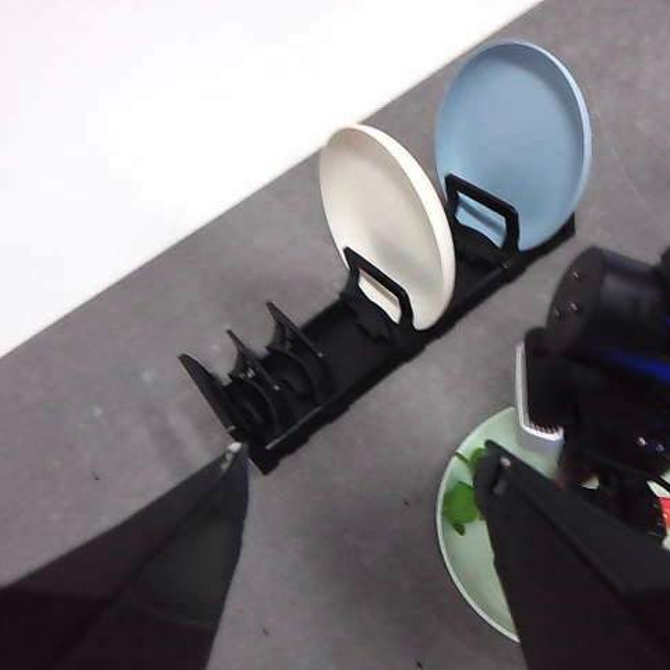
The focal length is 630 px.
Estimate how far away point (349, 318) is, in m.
0.68
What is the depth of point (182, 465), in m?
0.63
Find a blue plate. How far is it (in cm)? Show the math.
Pixel: (514, 119)
Opposite edges: (479, 185), (571, 75)
Size in pixels = √((571 − 479)² + (185 − 75)²) = 143 px
Physical size ≈ 14.3 cm
Depth = focal length × physical size ÷ size in pixels = 630 × 14.3 ÷ 143 = 63.0 cm
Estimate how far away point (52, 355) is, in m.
0.79
